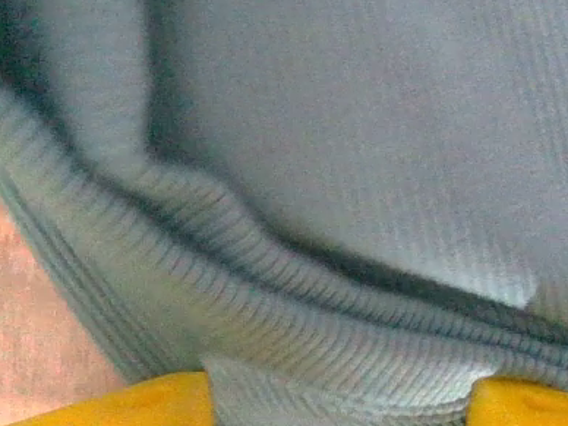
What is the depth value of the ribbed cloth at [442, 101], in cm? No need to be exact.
I'd estimate 8 centimetres.

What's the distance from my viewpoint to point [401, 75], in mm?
Depth: 76 millimetres.

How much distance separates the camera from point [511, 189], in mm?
Depth: 80 millimetres.

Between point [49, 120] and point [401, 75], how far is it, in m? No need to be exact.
~0.05 metres

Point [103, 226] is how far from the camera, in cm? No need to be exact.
About 8 centimetres from the camera.

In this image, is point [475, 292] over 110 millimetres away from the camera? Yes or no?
no

